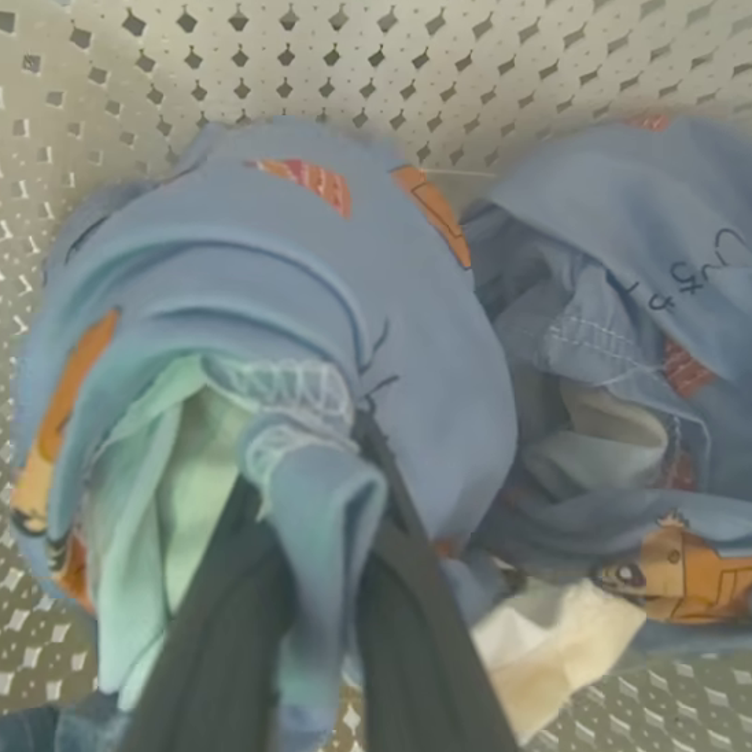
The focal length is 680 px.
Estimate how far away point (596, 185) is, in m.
0.182
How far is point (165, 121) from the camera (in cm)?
17.7
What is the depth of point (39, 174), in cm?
17.0
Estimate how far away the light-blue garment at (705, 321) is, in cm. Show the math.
Real span: about 13.7 cm
Opposite edges: (702, 120), (711, 650)
Span in pixels = sqrt((711 - 702)^2 + (650 - 120)^2) = 530 px
Distance = focal length * real span / span in pixels = 680 * 13.7 / 530 = 17.6 cm
